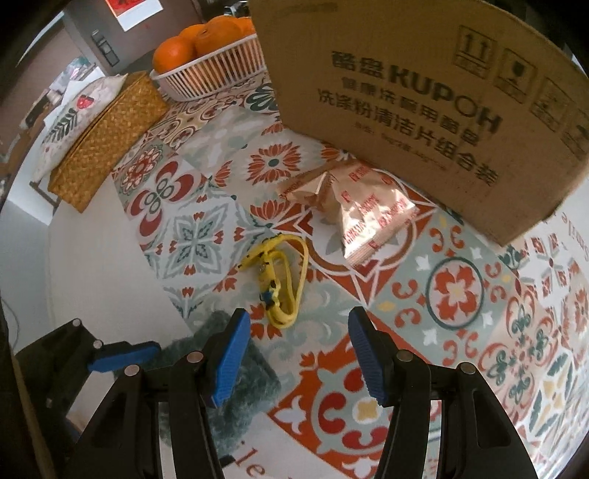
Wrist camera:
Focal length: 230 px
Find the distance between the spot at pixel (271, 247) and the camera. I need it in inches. 5.9 inches
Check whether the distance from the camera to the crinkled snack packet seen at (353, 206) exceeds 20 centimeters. No
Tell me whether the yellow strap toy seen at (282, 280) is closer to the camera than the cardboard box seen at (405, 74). No
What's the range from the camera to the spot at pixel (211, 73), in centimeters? 23.3 centimeters
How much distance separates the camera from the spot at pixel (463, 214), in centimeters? 13.8 centimeters
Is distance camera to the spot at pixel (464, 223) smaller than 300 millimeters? Yes
